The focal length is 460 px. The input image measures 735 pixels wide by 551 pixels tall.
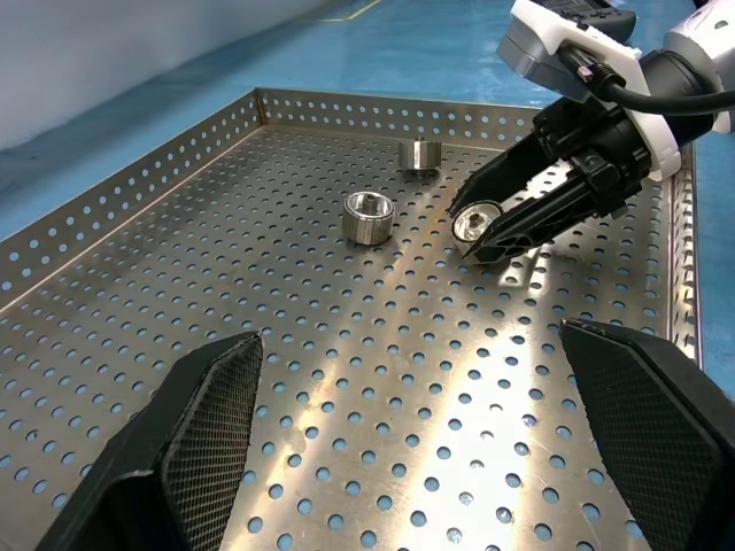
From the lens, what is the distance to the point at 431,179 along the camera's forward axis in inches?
15.54

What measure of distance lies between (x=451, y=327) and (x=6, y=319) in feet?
0.98

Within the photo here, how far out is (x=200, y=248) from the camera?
0.34m

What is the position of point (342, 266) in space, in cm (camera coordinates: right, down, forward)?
(-1.9, -1.0, 32.0)

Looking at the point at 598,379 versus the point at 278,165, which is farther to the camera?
the point at 278,165

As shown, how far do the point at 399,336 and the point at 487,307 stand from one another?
0.06 m

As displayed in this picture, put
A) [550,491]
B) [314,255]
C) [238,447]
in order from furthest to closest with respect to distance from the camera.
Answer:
[314,255]
[550,491]
[238,447]

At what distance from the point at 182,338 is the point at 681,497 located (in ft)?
0.89

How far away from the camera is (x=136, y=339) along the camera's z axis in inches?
11.19

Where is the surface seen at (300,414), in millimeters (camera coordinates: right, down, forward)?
(-36, 70, 236)

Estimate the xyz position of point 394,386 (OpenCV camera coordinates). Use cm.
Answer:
(1.3, 5.7, 24.4)

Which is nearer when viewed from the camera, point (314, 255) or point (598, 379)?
point (598, 379)

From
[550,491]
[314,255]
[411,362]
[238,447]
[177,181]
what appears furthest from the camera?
[177,181]

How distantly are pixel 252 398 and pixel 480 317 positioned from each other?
7.89 inches

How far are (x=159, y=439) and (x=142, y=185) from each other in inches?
15.45

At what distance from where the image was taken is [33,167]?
1.651 ft

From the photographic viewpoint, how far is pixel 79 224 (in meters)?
0.36

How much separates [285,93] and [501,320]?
1.198 ft

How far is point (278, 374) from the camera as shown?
0.26 metres

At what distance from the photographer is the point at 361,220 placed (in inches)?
12.89

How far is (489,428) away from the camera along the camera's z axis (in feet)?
0.73

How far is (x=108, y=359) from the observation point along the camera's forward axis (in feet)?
0.90
